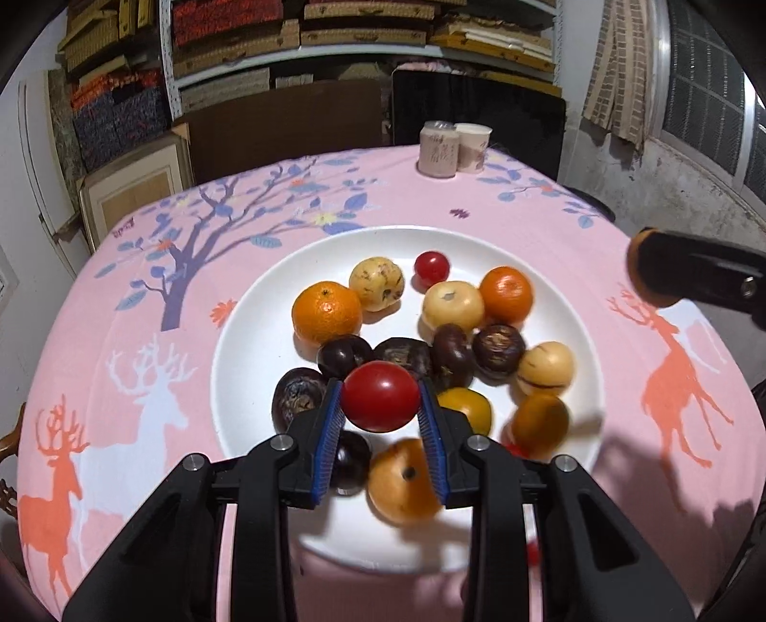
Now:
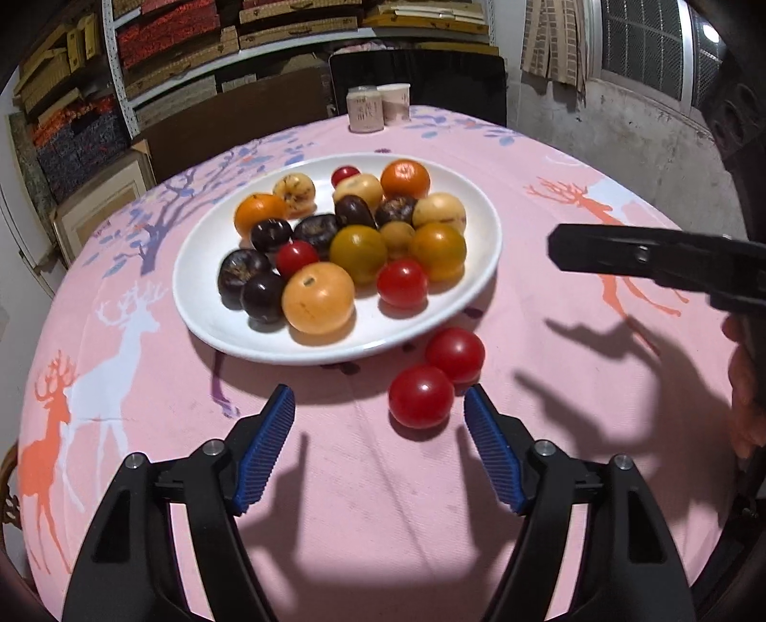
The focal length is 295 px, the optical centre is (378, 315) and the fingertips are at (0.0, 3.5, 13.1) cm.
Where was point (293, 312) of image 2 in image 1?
[383, 503]
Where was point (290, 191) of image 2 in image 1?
[371, 287]
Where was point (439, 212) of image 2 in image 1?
[552, 374]
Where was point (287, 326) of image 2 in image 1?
[364, 496]
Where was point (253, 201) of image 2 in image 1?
[323, 298]
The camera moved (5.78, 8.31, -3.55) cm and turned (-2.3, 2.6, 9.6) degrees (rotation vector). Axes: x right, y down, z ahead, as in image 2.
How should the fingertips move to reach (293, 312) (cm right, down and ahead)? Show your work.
Match in image 1: (383, 503)
Lens distortion: too large to triangulate
Depth ≈ 15.5 cm
Right of the camera = (x - centre x) × depth / focal length = (293 - 378) × 15.5 / 295 = -4.5 cm
Down from the camera = (y - centre y) × depth / focal length = (312 - 315) × 15.5 / 295 = -0.2 cm
Offset = (right, down, depth) - fingertips = (-4.5, -0.2, 15.5) - (0.0, 3.5, 13.1) = (-4.5, -3.7, 2.4) cm
Between the fingers? no
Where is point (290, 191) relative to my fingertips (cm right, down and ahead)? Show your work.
Match in image 1: (371, 287)
Lens distortion: too large to triangulate
Depth ≈ 24.2 cm
Right of the camera ≈ -8.0 cm
Down from the camera ≈ -11.3 cm
Offset = (right, down, depth) - fingertips = (-8.0, -11.3, 24.2) - (0.0, 3.5, 13.1) = (-8.0, -14.8, 11.1) cm
Between the fingers? no
